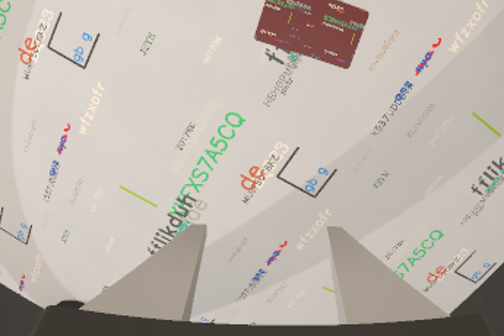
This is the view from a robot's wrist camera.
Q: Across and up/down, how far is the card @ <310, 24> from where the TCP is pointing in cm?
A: 3.4 right and 3.0 up
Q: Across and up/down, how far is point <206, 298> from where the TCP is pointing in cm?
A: 7.6 left and 28.6 down
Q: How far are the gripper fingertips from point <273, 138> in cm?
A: 25.7
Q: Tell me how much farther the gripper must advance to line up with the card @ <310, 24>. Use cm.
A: 24.3
